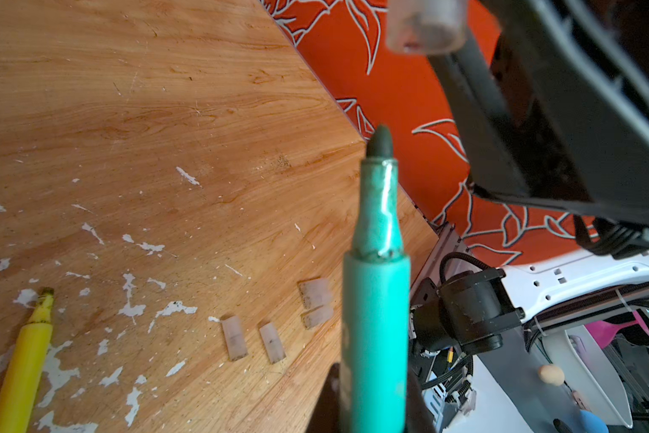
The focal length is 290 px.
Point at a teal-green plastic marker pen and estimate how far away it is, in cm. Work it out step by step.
Location: (375, 262)
Opposite edges: (342, 301), (408, 303)
Span in the image = √((408 − 342)² + (303 − 301)²) = 66 px
Actual span ≈ 1.4 cm
Depth = focal length × actual span ÷ span in the image = 290 × 1.4 ÷ 66 = 6.2 cm
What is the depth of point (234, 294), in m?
0.294
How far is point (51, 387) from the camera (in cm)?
19.0
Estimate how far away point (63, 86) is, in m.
0.288
